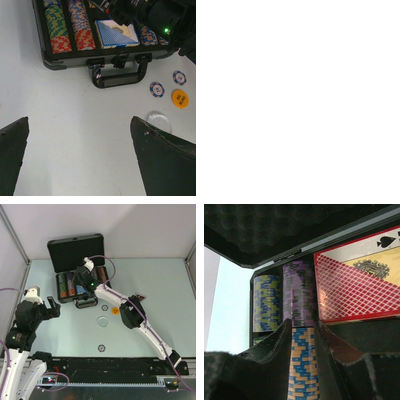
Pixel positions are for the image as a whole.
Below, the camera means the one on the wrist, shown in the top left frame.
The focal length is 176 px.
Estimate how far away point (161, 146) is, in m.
0.091
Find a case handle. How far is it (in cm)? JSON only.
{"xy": [118, 75], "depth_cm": 40.2}
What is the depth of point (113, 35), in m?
0.378
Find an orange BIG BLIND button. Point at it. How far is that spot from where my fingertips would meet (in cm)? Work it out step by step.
Where the fingertips would meet: pixel (79, 120), depth ≈ 14.9 cm
Orange BIG BLIND button: pixel (179, 98), depth ≈ 45.3 cm
Ahead = object depth − fingertip depth = 45.3 − 14.9 = 30.4 cm
Right of the fingertips ≈ 25.8 cm
Down from the fingertips ≈ -1.8 cm
Straight-line distance = √(ahead² + right² + down²) = √(30.4² + 25.8² + (-1.8)²) = 39.9 cm
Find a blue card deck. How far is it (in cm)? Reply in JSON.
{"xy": [116, 34], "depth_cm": 38.1}
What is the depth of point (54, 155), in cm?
34.6
